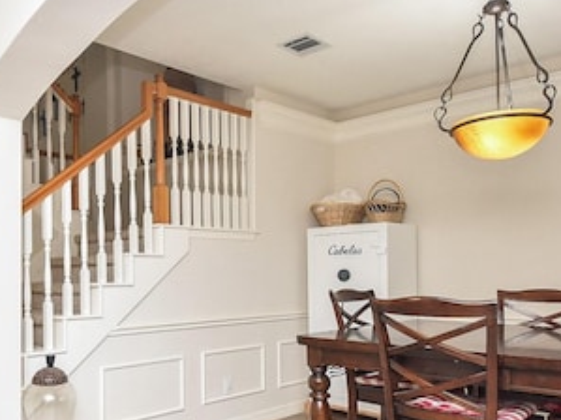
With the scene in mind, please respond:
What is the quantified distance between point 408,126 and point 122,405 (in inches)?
124

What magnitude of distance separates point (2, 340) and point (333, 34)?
260cm

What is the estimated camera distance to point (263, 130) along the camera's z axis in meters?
4.76

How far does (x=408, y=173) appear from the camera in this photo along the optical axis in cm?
512

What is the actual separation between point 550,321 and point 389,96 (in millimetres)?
2380

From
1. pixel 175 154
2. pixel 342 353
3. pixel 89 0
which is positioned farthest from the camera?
pixel 175 154

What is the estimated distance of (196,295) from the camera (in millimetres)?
4058

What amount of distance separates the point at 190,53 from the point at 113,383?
2.17 meters

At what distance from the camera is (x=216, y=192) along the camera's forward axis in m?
4.32

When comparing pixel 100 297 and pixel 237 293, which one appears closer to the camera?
pixel 100 297

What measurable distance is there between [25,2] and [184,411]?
2.68m

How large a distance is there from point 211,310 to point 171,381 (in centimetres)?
60

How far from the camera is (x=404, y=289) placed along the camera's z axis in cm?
475

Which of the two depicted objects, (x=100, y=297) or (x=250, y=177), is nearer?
(x=100, y=297)

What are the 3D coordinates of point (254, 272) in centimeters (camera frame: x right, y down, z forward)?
(-21, 49, 456)

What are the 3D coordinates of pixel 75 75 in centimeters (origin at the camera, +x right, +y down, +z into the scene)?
(-193, -125, 554)

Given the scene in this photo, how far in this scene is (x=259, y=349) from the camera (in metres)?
4.56

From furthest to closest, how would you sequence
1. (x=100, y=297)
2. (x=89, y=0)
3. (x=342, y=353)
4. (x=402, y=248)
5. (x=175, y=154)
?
1. (x=402, y=248)
2. (x=175, y=154)
3. (x=100, y=297)
4. (x=342, y=353)
5. (x=89, y=0)

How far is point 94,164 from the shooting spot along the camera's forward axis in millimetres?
3638

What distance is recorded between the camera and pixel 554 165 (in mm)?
4482

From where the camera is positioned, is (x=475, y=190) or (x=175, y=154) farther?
(x=475, y=190)

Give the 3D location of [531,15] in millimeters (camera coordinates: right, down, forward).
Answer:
(1361, -1055, 3766)

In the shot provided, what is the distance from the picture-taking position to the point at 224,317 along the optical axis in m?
4.25
